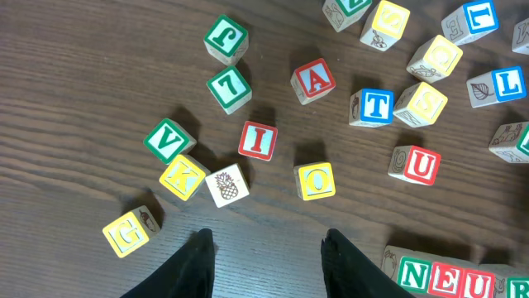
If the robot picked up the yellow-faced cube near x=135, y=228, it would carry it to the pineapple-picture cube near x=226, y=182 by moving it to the right in the frame.
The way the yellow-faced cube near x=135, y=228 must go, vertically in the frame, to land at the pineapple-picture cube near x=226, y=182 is up.
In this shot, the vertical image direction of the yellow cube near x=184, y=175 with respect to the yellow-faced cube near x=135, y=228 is up.
